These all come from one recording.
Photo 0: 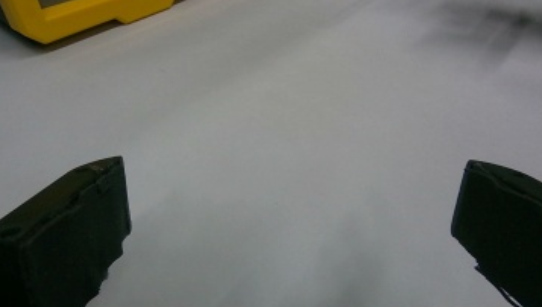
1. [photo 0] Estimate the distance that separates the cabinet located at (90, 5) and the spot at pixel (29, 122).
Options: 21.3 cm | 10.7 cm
10.7 cm
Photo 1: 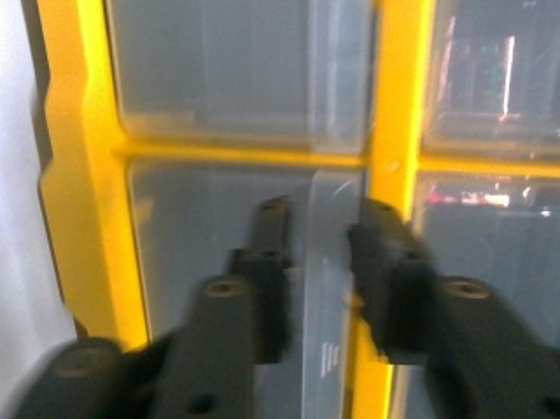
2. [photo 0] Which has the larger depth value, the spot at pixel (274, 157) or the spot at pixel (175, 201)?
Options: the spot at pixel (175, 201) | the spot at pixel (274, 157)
the spot at pixel (274, 157)
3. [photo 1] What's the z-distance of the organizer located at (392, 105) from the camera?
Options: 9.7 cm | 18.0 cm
9.7 cm
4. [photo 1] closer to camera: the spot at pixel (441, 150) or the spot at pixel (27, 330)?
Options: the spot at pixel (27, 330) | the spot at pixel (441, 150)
the spot at pixel (441, 150)
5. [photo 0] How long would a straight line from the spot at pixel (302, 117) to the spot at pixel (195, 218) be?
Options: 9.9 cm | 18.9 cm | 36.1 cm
9.9 cm
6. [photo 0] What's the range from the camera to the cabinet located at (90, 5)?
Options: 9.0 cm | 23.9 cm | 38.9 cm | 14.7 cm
23.9 cm
